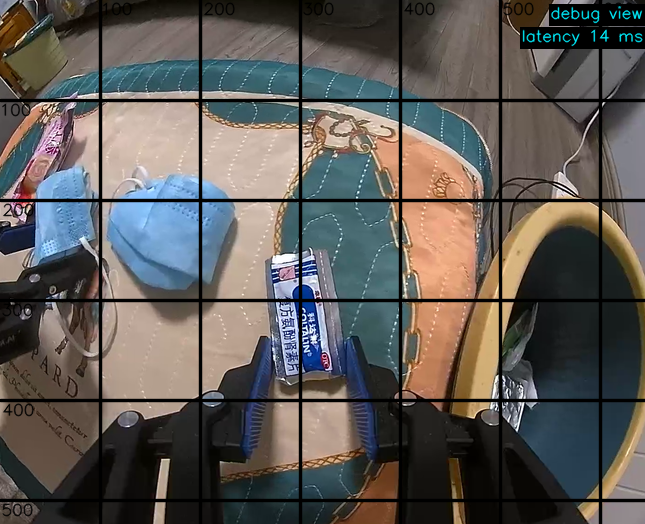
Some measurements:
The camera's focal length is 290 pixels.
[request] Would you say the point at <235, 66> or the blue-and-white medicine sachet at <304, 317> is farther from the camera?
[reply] The point at <235, 66>
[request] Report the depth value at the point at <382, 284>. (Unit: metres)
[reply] Approximately 0.134m
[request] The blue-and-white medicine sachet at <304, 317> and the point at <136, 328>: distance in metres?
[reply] Approximately 0.097m
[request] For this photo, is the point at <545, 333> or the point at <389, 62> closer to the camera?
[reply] The point at <545, 333>
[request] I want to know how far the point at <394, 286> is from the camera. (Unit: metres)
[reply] Approximately 0.134m
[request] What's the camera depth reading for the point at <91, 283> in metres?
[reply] Approximately 0.136m
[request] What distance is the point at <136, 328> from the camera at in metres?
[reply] Approximately 0.130m
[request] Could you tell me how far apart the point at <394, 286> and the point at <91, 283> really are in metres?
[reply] Approximately 0.179m
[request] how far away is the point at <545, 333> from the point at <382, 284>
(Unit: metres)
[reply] Approximately 0.291m
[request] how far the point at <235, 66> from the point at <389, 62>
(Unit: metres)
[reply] Approximately 0.540m
